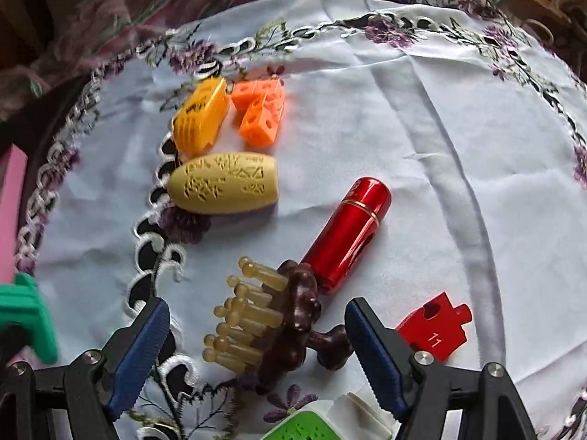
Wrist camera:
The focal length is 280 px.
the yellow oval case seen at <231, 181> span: 73 millimetres
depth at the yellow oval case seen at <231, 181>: 169 millimetres
